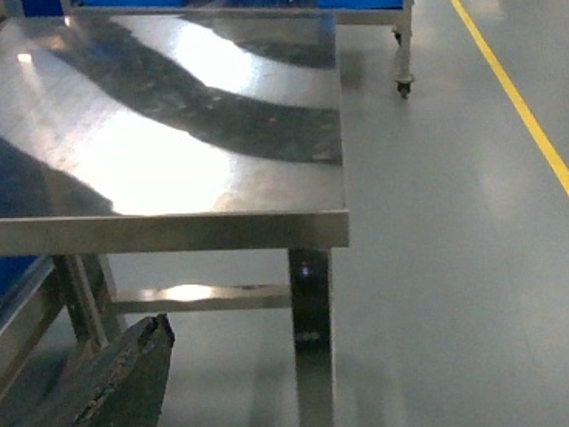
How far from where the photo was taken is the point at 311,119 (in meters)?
0.681

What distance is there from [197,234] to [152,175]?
91 millimetres

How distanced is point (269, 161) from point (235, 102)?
157 mm

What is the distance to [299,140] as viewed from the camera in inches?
25.20

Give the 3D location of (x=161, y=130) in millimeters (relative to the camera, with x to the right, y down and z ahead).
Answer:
(-129, -88, 677)

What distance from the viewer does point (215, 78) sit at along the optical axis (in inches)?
31.76

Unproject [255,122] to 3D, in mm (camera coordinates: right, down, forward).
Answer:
(-30, -99, 681)

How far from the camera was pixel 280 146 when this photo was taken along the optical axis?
632 millimetres

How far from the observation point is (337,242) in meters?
0.531

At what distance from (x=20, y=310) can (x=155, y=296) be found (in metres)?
0.262

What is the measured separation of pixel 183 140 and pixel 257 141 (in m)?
0.077

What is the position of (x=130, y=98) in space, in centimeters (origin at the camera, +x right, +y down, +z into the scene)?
(-18.1, -13.8, 76.2)

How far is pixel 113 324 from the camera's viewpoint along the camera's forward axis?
4.634 ft

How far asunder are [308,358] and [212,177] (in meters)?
0.204

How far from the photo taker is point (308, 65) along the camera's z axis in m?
0.833

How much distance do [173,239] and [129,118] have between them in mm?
228

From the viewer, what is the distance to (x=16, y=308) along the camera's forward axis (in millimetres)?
1243

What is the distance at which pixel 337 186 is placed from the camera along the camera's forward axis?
54.9 centimetres
